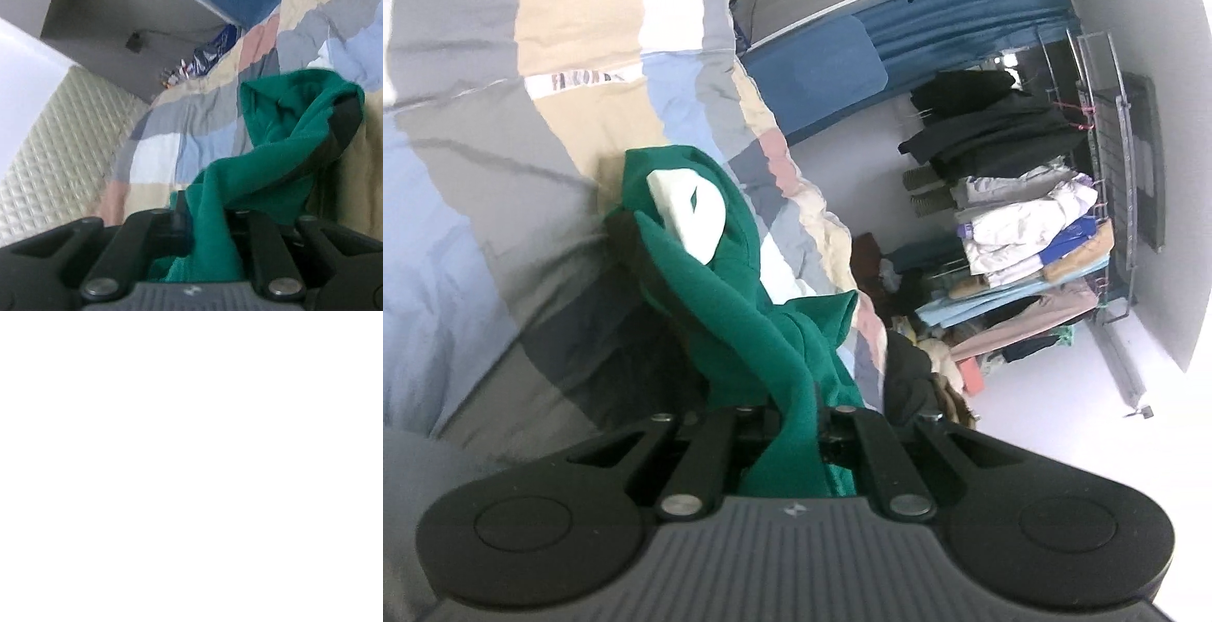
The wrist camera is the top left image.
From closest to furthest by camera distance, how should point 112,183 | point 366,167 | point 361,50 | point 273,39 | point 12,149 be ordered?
point 366,167 < point 361,50 < point 273,39 < point 112,183 < point 12,149

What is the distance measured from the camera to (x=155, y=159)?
3.479 feet

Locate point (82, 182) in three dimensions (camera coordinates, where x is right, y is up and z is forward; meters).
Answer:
(-0.490, -0.126, 1.359)

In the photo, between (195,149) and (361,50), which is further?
(195,149)

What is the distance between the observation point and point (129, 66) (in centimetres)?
193.5

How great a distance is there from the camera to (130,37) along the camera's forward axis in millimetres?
1983

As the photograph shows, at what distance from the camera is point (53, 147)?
134.9cm

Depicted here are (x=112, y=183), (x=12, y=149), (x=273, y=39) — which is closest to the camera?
(x=273, y=39)

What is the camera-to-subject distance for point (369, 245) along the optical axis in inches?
2.86

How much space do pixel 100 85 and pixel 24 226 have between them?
883mm

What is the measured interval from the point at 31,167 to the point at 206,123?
0.804 meters

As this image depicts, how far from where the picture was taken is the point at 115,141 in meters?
1.560

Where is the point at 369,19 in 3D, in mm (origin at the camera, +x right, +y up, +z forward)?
(330, 245, 472)

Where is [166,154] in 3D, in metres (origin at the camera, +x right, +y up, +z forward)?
(-0.080, 0.002, 1.037)

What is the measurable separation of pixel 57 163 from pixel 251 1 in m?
1.331

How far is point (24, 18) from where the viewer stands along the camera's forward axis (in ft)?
4.660

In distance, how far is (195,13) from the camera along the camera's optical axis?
1.780 meters

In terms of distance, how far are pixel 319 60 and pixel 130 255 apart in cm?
64.6

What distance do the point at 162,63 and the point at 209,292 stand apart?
2166 millimetres

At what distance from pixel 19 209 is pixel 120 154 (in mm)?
497

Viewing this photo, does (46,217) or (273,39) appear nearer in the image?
(273,39)

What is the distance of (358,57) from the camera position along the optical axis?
0.481 m

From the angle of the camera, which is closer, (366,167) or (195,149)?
(366,167)
